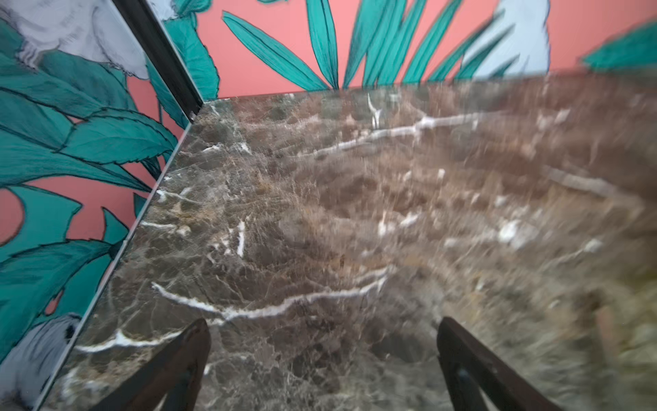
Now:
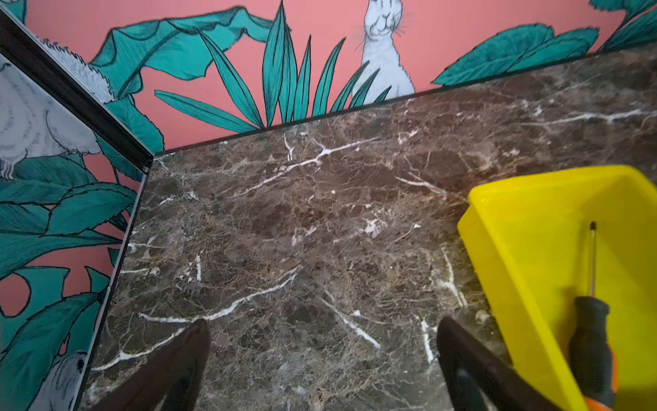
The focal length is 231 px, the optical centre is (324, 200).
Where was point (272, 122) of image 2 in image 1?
[350, 83]
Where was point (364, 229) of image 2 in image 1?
[499, 232]
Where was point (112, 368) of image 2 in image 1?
[102, 354]
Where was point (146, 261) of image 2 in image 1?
[175, 216]
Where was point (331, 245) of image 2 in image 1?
[443, 246]
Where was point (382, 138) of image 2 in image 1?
[513, 114]
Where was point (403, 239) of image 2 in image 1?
[572, 260]
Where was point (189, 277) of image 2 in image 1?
[227, 249]
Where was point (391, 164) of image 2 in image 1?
[532, 149]
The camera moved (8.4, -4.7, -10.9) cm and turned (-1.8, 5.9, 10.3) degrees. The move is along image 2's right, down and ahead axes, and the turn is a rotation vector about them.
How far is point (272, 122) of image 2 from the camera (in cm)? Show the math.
Match in image 1: (350, 83)
Lens distortion: small, but non-square pixels can throw off triangulation
Depth: about 49.3 cm
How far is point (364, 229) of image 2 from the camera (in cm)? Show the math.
Match in image 1: (499, 232)
Lens distortion: small
With the camera's turn undone = (499, 232) rotated by (1.8, -5.9, -10.3) degrees = (466, 195)
Parallax in x = 466 - 364 = 102 px
Pixels from centre = 466 - 324 = 142 px
Depth = (focal length * move right - pixels from centre * move ahead) / parallax = (231 * 8.4 - 142 * (-10.9)) / 102 = (1940.4 - (-1547.8)) / 102 = 3488.2 / 102 = 34.2 cm
